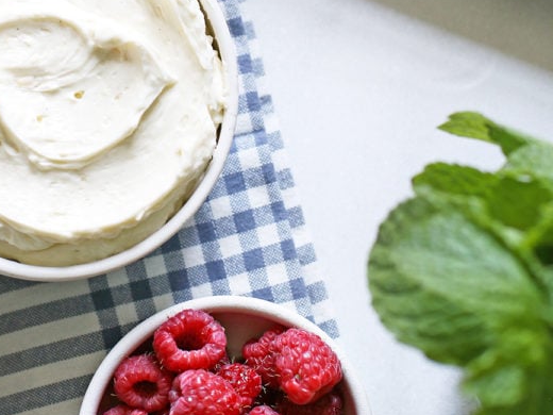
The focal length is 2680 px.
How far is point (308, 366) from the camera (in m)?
0.828
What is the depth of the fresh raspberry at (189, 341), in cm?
83.9
